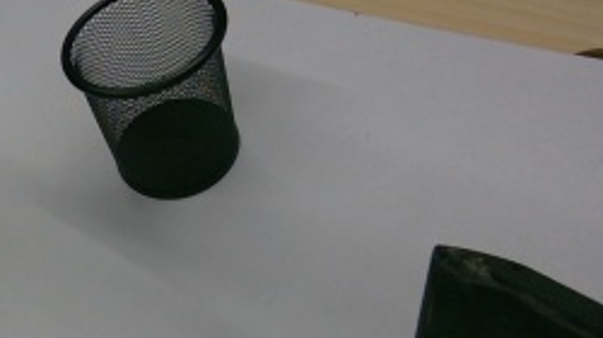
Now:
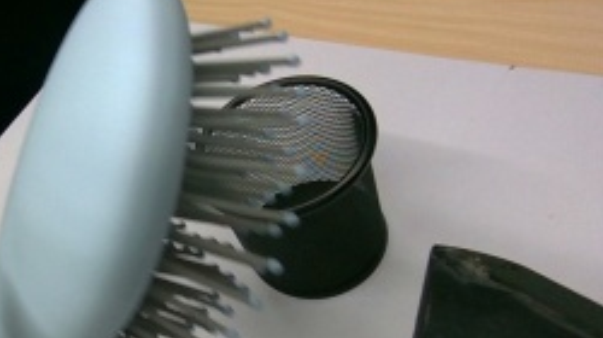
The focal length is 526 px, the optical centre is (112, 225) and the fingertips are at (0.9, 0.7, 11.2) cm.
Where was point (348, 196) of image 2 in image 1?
[207, 111]
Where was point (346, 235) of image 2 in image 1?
[202, 146]
